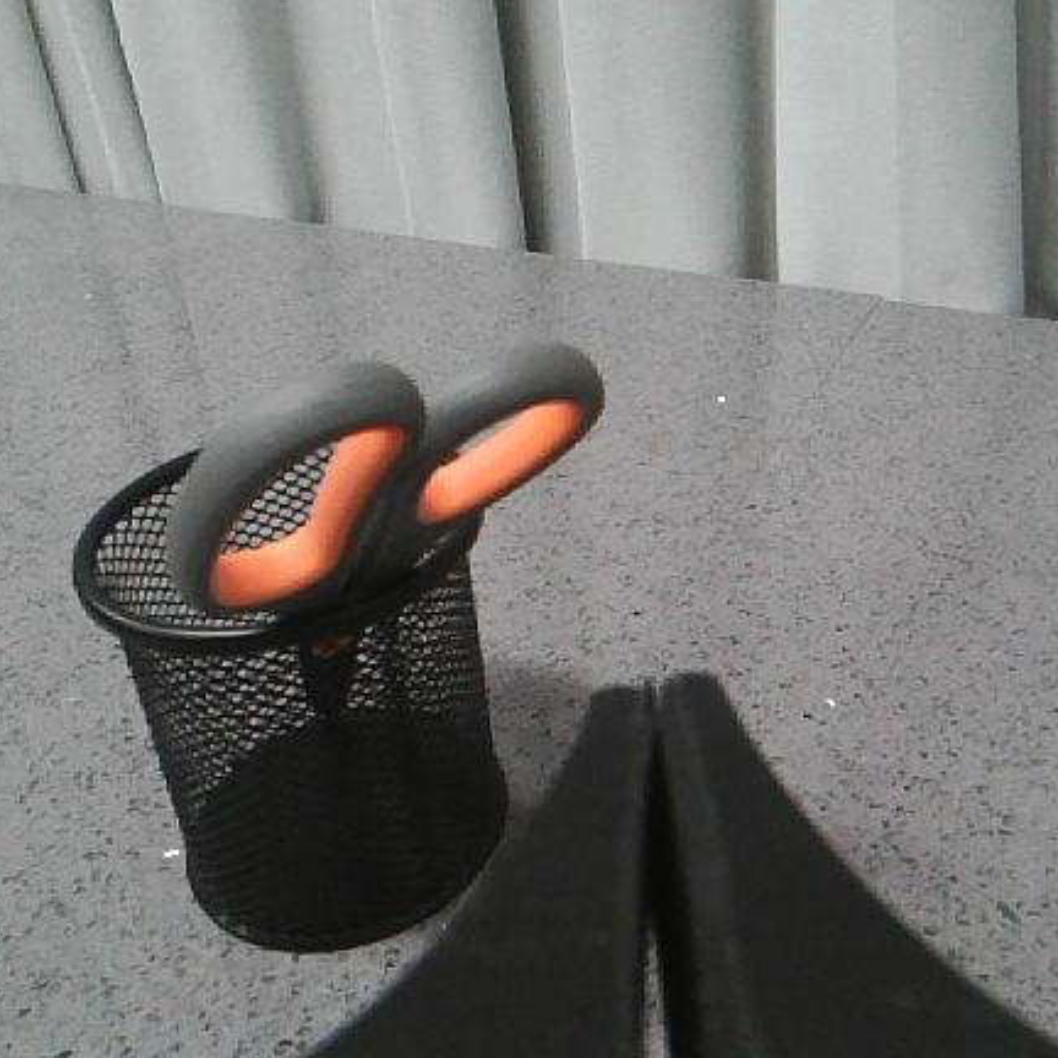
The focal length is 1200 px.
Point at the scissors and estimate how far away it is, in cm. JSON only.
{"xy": [402, 481], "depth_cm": 22.2}
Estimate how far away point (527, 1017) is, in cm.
6.4
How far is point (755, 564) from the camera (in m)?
0.421
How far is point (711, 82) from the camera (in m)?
0.639
